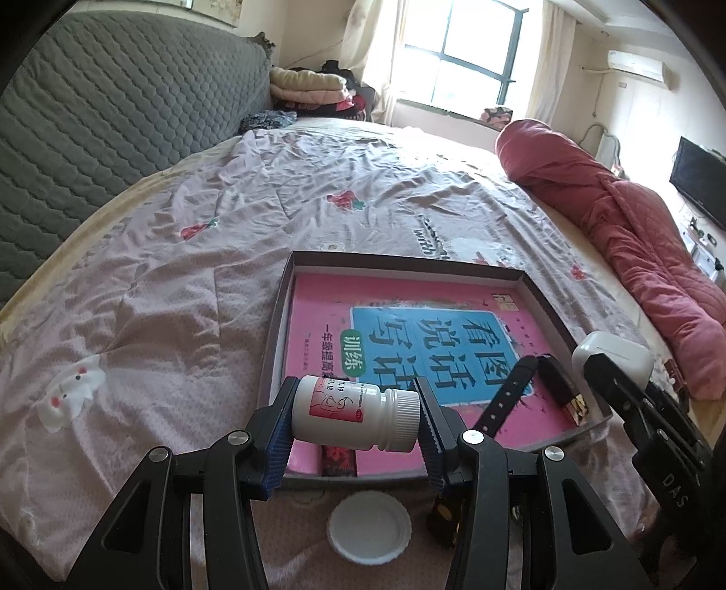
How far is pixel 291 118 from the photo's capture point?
1181 millimetres

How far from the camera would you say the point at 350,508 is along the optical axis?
0.14m

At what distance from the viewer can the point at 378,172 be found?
1.951 ft

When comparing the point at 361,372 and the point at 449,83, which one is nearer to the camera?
the point at 361,372

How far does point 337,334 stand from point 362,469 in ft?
0.40

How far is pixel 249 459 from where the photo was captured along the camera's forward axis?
7.1 centimetres

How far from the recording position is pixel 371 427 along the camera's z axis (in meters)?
0.09

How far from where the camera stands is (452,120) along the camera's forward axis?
2258 mm

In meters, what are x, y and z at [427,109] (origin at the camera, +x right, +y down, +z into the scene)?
(0.688, -2.018, 2.208)

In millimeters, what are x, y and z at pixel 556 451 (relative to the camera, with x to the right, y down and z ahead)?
(62, 44, 63)

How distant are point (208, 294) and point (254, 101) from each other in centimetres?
140.0

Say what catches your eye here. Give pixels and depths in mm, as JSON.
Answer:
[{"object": "pink book", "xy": [409, 308], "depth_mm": 290}, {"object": "bedsheet", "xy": [427, 235], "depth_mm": 436}]

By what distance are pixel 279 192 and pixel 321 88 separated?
1468 millimetres

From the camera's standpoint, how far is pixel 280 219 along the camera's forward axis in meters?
0.40

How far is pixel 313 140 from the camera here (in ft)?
2.64

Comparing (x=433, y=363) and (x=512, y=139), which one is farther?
(x=512, y=139)

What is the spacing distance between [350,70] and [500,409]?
276.8 centimetres

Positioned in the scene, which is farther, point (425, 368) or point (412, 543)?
point (425, 368)
